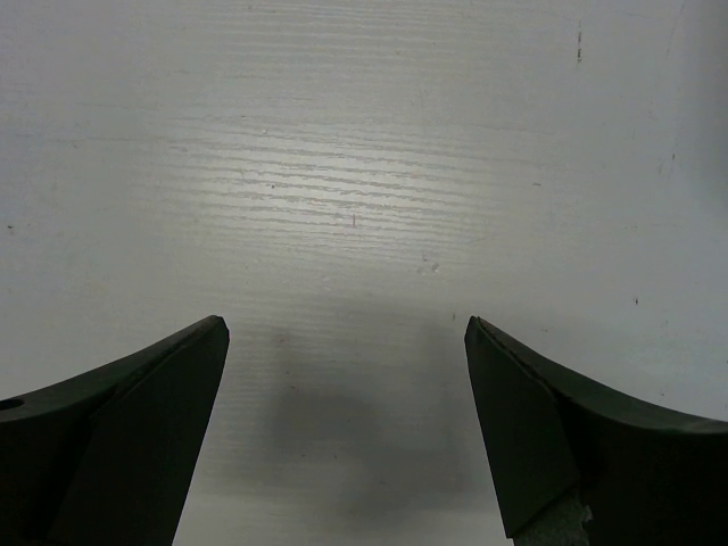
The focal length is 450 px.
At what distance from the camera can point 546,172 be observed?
0.636 feet

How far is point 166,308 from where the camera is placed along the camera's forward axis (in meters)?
0.20

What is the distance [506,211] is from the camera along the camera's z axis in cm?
19.4

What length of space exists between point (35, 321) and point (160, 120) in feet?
0.34

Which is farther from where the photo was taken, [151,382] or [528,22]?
[528,22]

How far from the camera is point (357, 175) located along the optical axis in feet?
0.64

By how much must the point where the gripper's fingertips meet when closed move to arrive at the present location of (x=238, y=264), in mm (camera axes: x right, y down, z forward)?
(-49, -23, 45)

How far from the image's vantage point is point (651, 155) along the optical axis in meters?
0.19

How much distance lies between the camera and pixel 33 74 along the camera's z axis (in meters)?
0.19

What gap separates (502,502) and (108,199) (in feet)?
0.63

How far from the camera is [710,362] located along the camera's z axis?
0.20 meters

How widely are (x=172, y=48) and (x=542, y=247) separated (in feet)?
0.60

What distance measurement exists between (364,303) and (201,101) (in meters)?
0.11

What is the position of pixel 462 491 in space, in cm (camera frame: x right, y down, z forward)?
(4.4, 9.5, 19.9)

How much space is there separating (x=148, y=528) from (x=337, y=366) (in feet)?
0.35

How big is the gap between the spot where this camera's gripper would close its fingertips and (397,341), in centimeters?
5.2

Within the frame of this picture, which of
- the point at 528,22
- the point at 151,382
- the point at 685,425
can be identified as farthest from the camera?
the point at 528,22

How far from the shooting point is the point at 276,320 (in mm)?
196

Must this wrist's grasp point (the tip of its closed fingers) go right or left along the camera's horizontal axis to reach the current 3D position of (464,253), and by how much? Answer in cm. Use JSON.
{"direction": "right", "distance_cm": 5.0}

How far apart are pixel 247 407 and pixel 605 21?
23.1 centimetres

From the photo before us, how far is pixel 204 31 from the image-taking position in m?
0.19

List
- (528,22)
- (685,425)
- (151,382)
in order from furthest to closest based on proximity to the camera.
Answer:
(528,22) → (151,382) → (685,425)

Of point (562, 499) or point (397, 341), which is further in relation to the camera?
point (397, 341)

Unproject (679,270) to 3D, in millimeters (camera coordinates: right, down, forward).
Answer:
(140, -4, 196)

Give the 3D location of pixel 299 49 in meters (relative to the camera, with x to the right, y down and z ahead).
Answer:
(-0.028, -0.100, 0.191)

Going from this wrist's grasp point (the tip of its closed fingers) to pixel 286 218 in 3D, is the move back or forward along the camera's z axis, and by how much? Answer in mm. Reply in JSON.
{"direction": "forward", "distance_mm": 45}

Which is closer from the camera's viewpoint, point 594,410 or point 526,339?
point 594,410
